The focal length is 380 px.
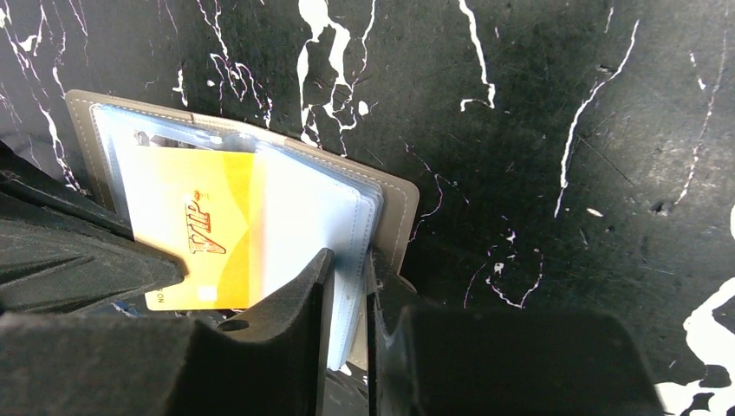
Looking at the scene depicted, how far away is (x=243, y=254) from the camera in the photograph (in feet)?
0.572

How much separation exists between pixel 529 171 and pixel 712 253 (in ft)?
0.170

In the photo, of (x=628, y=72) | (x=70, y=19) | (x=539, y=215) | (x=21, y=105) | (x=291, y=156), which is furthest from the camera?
(x=21, y=105)

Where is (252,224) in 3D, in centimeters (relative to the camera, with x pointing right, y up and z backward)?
(-5.1, -0.6, -16.6)

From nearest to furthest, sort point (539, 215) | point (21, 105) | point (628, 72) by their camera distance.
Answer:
point (628, 72), point (539, 215), point (21, 105)

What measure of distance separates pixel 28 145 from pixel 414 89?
0.293 metres

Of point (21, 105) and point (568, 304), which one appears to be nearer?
point (568, 304)

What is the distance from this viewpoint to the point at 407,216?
0.455ft

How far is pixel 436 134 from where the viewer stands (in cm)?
12.1

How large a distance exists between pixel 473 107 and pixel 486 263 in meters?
0.055

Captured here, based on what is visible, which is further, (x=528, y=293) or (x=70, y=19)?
(x=70, y=19)

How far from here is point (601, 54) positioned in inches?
3.65

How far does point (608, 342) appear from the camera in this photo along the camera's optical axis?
3.2 cm

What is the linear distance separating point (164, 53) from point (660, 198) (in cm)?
19.0

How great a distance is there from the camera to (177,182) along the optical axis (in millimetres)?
160

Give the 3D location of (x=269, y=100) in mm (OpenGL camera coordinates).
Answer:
(-39, 43, -147)

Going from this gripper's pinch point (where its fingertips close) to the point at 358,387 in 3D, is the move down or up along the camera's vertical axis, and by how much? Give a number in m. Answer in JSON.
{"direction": "down", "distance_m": 0.080}

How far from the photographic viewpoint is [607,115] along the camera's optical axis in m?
0.098

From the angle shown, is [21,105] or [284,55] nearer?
[284,55]

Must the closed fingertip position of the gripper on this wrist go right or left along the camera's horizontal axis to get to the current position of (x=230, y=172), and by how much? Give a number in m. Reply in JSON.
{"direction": "left", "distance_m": 0.049}

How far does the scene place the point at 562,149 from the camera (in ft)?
0.349

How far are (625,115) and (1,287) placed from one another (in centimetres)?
21.7

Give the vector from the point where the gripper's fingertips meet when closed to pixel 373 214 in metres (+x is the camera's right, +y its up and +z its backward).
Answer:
(0.010, 0.017, 0.020)

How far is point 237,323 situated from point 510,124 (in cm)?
9.0

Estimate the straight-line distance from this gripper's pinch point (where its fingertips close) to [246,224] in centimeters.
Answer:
5.1

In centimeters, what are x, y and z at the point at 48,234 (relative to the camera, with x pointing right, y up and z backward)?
(-12.2, -0.9, -14.1)

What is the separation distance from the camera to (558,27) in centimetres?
9.4
